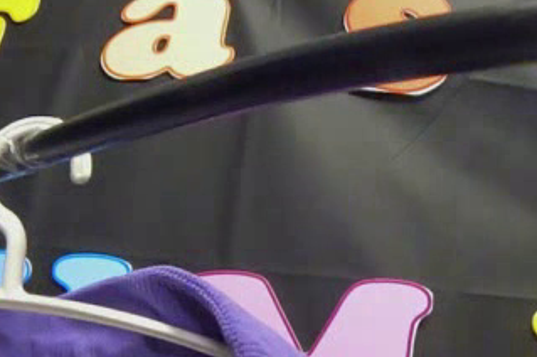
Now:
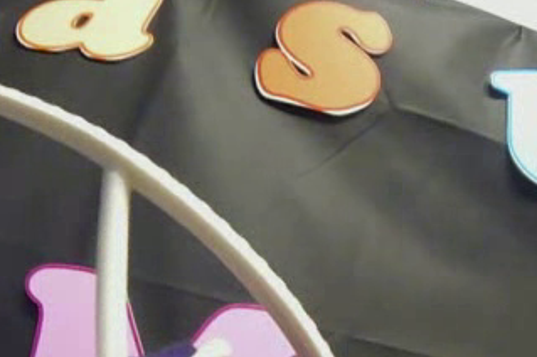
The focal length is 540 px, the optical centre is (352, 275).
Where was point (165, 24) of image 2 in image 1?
[240, 33]
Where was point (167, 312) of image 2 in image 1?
[306, 299]
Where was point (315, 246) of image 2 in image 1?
[421, 218]
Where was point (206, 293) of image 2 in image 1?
[334, 275]
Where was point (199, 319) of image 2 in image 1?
[333, 300]
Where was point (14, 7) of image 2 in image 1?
[89, 42]
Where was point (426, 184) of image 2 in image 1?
[508, 147]
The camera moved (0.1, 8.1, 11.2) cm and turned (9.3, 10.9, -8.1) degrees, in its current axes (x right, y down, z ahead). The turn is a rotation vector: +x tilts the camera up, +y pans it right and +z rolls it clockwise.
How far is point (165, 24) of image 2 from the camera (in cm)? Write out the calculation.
Same point in image 1: (240, 33)
Lens distortion: too large to triangulate
Depth ≈ 69.7 cm
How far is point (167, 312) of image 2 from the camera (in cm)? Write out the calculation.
Same point in image 1: (306, 299)
Lens distortion: too large to triangulate
Depth ≈ 59.7 cm
